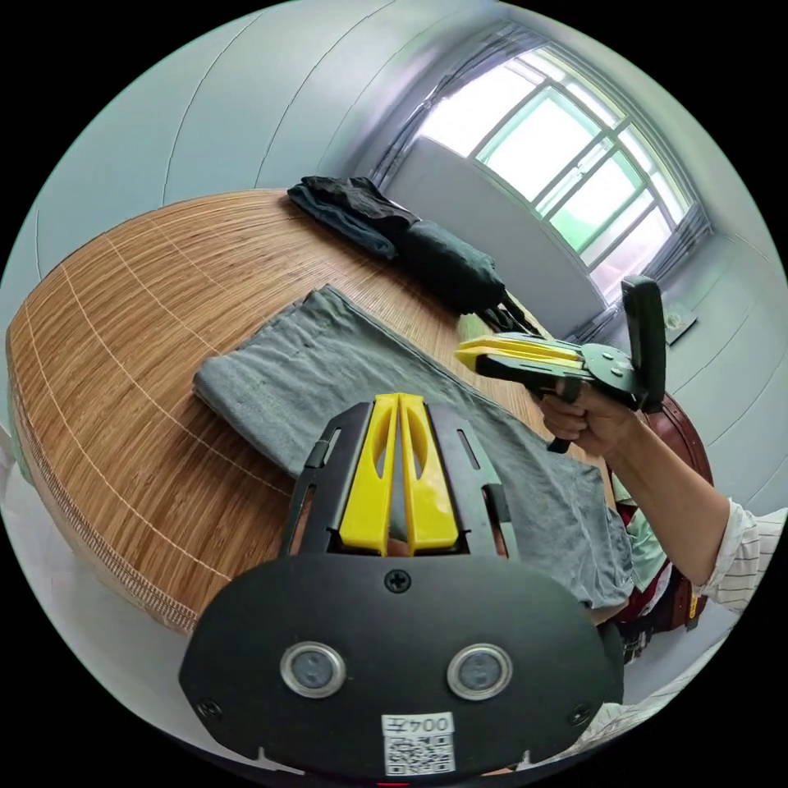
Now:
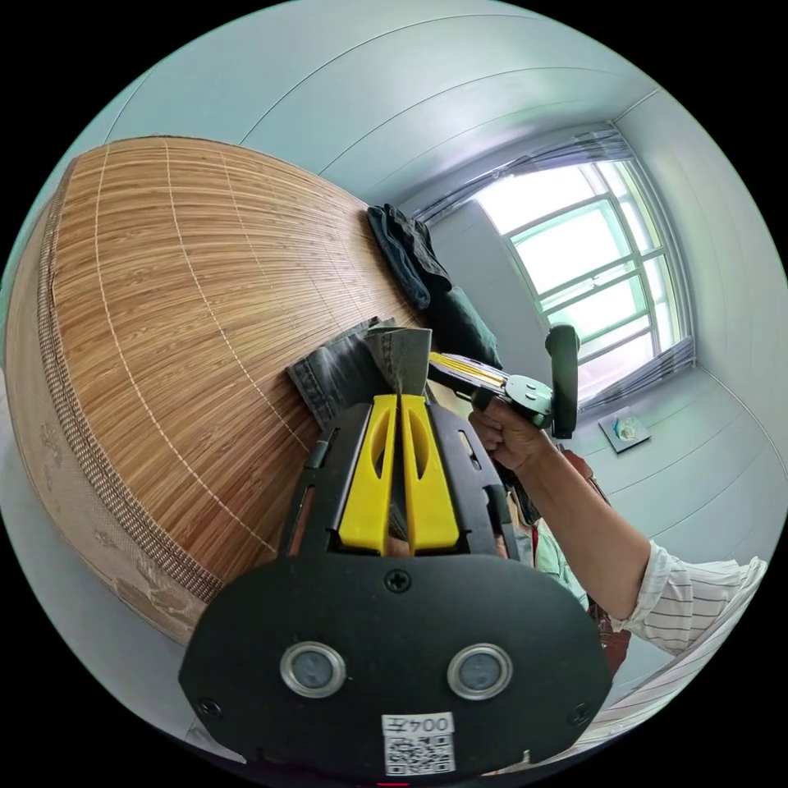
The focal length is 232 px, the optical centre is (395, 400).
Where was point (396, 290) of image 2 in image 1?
[351, 252]
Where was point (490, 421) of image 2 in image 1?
moved
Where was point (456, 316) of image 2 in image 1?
[429, 249]
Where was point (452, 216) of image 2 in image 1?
[407, 160]
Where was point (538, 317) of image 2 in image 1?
[540, 225]
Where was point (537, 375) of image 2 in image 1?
[563, 286]
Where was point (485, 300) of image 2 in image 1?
[480, 228]
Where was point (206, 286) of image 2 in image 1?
[118, 351]
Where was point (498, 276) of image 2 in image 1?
[482, 199]
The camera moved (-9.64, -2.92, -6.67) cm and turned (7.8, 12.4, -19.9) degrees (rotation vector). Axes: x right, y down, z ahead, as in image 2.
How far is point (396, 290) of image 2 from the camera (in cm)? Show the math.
Match in image 1: (351, 252)
Lens distortion: too large to triangulate
Depth by eye ≈ 54.1 cm
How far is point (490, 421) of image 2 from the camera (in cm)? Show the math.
Match in image 1: it moved, so can't triangulate
Depth by eye ≈ 23.4 cm
